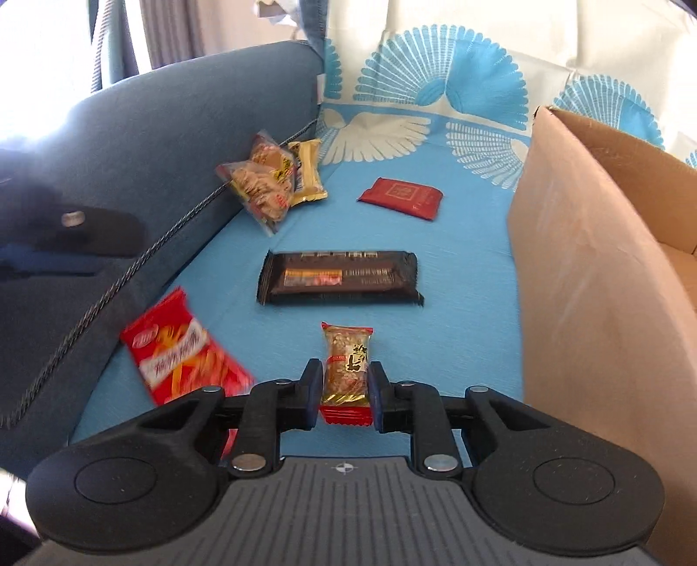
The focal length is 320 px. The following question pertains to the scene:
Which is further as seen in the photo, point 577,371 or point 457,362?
point 457,362

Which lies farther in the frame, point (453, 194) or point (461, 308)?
point (453, 194)

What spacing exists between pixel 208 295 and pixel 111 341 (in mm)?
89

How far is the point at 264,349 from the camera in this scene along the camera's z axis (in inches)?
8.22

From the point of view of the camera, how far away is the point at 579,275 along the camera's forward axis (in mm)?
131

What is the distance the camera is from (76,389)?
16.0 centimetres

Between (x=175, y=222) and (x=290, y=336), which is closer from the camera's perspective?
(x=290, y=336)

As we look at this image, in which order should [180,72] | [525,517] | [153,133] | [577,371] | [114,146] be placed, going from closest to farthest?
[525,517] < [577,371] < [114,146] < [153,133] < [180,72]

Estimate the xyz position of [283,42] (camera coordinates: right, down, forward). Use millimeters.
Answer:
(-105, -420, 425)

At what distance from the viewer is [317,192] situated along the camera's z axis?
325mm

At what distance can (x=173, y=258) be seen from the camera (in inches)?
10.16

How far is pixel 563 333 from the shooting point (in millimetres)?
142

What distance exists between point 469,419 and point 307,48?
1.857 ft

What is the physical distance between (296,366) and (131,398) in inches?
4.68

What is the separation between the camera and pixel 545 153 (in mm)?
194

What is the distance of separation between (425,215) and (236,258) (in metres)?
0.182

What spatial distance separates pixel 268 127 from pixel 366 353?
31.0 centimetres

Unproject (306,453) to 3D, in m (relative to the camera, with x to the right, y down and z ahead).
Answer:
(-0.021, 0.087, 0.159)

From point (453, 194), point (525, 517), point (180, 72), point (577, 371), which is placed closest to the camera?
point (525, 517)

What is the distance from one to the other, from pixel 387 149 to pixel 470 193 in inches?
5.71

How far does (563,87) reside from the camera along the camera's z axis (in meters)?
0.345

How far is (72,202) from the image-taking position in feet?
0.490

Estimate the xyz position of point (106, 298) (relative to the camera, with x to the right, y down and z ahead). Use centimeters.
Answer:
(-17.3, 0.5, 19.1)
